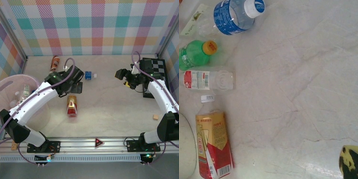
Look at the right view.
Depth estimate for the blue-labelled bottle at (234, 14), please. Give it in inches. -> 12.4 inches.
How far forward of the tool tip is the green bottle at (194, 54), along the tool axis in inches? -> 13.7 inches.
Test item: indicate whether the red-and-white label at (206, 79) is located left or right of the gripper. -> Left.
so is the green bottle at (194, 54) left of the tool tip or what
Reply YES or NO. -> YES.
